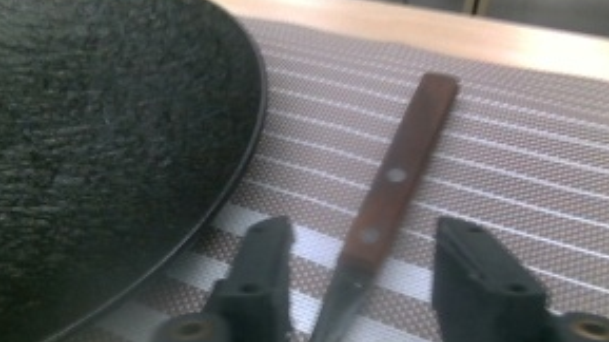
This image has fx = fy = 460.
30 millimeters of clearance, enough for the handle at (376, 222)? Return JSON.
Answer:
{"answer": true}
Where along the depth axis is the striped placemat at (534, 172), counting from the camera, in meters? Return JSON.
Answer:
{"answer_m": 0.163}
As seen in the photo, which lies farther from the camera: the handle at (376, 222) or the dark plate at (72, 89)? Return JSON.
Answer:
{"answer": "dark plate"}
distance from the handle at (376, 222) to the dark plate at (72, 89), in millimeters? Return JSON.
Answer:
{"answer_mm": 141}
